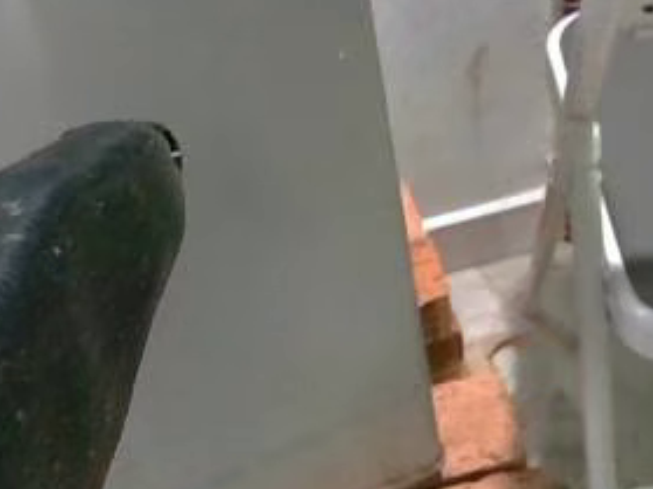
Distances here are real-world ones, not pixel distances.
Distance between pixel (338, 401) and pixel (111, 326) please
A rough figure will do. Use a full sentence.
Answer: The vector from pixel (338, 401) to pixel (111, 326) has a length of 0.59 meters.
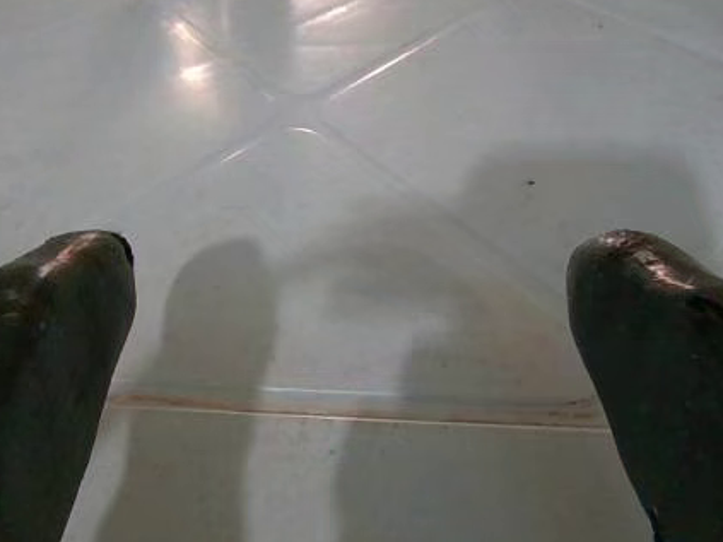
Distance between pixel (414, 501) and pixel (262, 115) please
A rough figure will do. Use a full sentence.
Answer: The vector from pixel (414, 501) to pixel (262, 115) has a length of 0.12 meters.
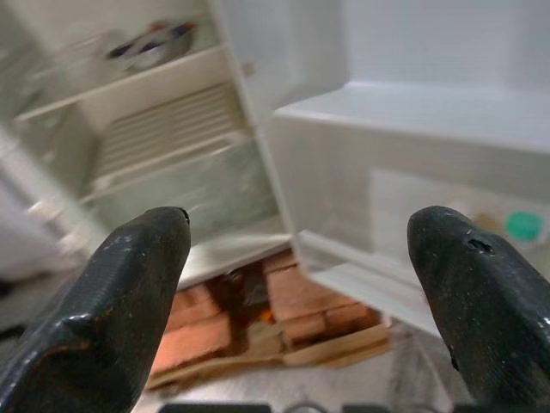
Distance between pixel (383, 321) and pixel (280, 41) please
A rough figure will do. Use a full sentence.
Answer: The vector from pixel (383, 321) to pixel (280, 41) has a length of 0.66 meters.
